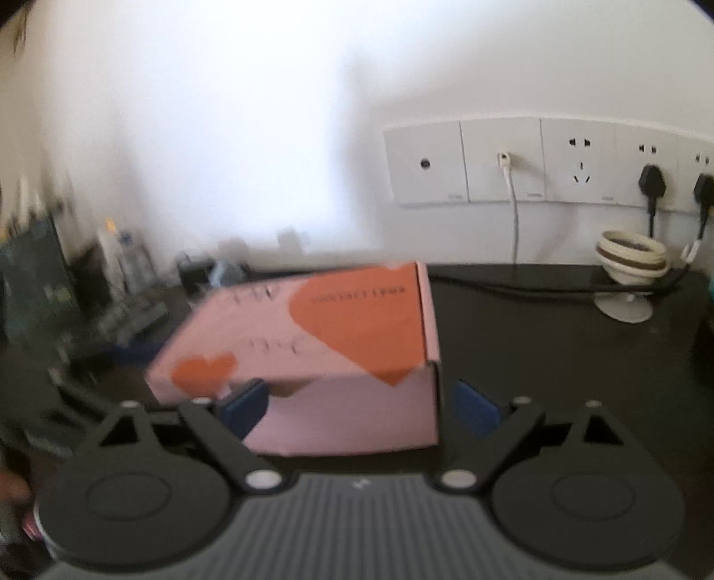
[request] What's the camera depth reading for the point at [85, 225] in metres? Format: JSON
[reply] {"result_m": 0.681}
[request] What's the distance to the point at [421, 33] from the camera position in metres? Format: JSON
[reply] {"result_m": 0.253}
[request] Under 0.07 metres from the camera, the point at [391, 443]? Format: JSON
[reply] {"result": false}
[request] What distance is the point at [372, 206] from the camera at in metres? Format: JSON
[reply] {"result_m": 0.380}
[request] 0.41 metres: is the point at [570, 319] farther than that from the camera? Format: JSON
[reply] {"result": false}
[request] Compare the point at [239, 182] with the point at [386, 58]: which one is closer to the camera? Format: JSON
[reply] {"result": "point at [386, 58]"}
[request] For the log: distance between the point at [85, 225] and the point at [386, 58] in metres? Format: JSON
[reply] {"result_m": 0.906}
